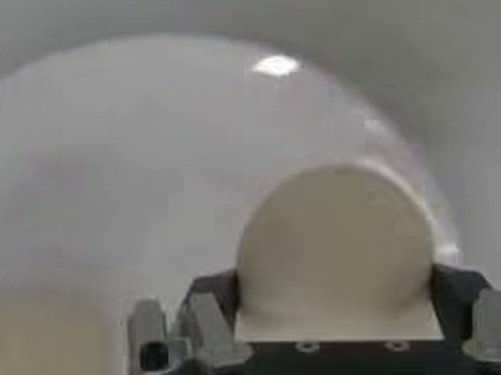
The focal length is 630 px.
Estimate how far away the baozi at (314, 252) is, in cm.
22.6
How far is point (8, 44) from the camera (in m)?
0.296
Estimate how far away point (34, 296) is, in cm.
29.6
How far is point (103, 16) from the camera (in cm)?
30.8
